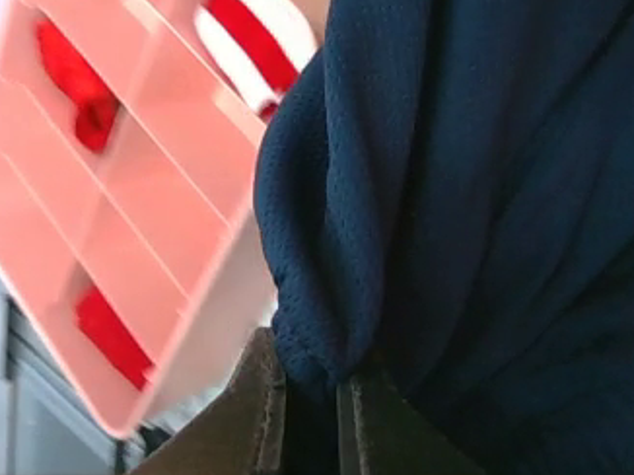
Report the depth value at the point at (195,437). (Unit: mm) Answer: approx. 91 millimetres
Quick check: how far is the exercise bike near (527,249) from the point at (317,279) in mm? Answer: I don't see any exercise bike in this image.
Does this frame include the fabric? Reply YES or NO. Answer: YES
